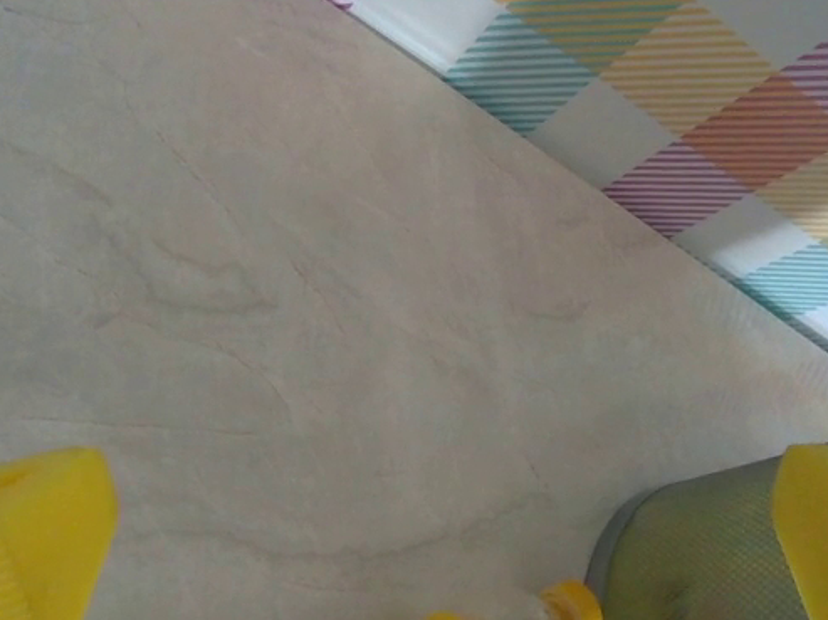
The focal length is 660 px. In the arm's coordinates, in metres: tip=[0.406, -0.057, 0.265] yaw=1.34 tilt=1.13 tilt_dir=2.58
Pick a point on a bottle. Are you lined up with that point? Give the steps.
Bottle: pixel (565, 609)
Going straight down, the gripper lands at: (100, 594)
Gap right in the picture ≈ 0.214 m
Gap up in the picture ≈ -0.001 m
Picture right, in the arm's axes = (cos(yaw), sin(yaw)) = (cos(1.34), sin(1.34)) = (0.229, 0.973)
Picture up, in the arm's axes = (-sin(yaw), cos(yaw)) = (-0.973, 0.229)
Move = gap right × picture right + gap up × picture up = 0.214 × (0.229, 0.973) + (-0.001) × (-0.973, 0.229) = (0.050, 0.208) m
Goal = tip + move = (0.406, -0.057) + (0.050, 0.208) = (0.456, 0.151) m
Distance to move = √(0.050² + 0.208²) = 0.214 m
Lined up (within 0.02 m)? 0.214 ≥ 0.02, so no
